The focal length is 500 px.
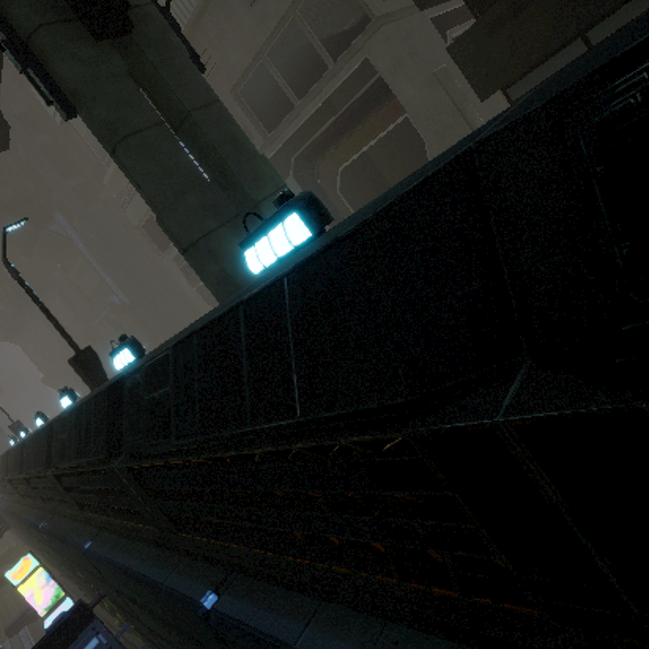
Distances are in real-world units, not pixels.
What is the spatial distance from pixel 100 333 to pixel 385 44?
4448 cm

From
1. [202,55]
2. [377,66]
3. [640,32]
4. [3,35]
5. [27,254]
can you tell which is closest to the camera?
[640,32]

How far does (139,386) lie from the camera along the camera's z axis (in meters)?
5.93

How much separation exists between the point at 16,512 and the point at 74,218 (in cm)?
2584

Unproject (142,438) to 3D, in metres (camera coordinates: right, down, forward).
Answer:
(-1.94, 1.18, 5.71)

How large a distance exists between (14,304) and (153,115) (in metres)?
51.5

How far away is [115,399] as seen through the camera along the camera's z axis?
283 inches

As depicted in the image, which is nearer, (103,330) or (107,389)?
(107,389)

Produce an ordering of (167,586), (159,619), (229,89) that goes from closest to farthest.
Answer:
(167,586) < (159,619) < (229,89)

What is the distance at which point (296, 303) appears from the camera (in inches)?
122

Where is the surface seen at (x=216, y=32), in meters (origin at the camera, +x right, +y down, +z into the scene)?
(-4.56, -12.46, 20.17)

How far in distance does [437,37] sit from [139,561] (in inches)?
726

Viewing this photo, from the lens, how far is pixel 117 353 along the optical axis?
31.3 feet

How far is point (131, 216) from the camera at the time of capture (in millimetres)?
34041

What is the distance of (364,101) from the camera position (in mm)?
17946

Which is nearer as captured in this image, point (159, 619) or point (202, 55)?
point (159, 619)

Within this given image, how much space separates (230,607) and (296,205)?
361 centimetres

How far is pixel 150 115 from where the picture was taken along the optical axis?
7.24 m

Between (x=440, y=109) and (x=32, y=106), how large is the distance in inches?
1456

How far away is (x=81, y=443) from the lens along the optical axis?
8632mm

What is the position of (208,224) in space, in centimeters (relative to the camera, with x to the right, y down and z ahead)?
(-168, -150, 732)

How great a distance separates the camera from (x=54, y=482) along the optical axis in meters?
11.6

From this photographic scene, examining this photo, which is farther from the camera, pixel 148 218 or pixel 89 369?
pixel 148 218
